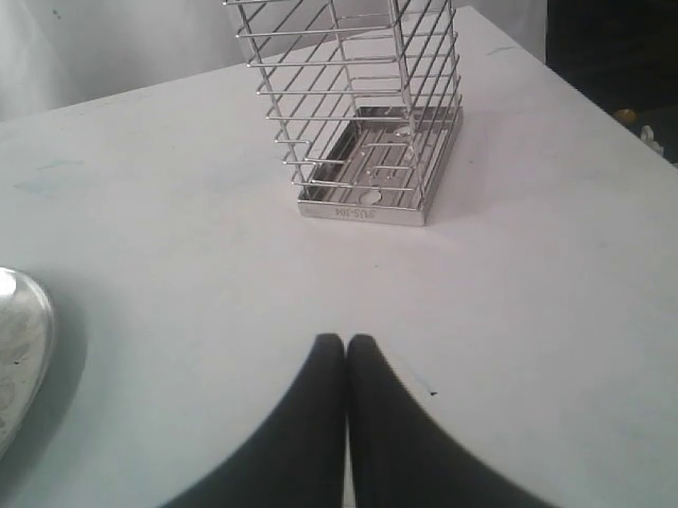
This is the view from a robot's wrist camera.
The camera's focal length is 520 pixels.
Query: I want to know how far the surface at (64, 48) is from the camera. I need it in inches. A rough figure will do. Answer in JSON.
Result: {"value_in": 30}
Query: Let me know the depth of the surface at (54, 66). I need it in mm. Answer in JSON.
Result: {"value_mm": 772}
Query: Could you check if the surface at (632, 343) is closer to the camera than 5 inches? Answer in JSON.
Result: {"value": false}
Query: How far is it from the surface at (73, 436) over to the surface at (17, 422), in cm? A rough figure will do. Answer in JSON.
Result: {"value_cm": 3}
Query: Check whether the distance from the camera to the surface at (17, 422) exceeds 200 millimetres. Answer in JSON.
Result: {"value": true}
